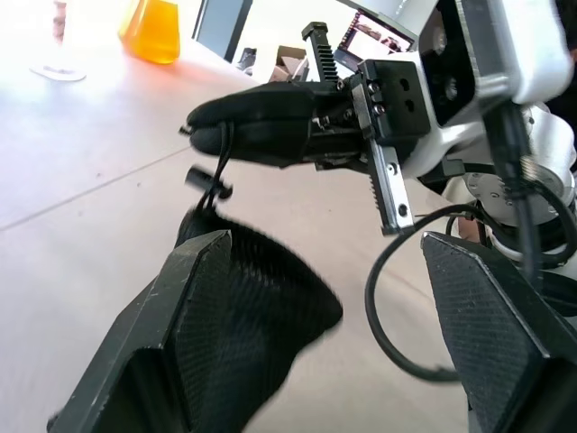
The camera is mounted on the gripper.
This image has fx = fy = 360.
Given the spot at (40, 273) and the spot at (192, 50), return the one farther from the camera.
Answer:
the spot at (192, 50)
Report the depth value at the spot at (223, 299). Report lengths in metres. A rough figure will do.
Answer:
0.09 metres
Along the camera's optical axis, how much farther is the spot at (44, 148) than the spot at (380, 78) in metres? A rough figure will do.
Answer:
0.16 metres
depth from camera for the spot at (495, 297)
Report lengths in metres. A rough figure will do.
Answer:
0.07 metres
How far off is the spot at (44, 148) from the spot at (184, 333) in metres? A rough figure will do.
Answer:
0.33 metres
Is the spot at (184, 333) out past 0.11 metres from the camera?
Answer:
no
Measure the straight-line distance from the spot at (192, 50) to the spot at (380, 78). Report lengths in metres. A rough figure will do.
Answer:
0.61 metres
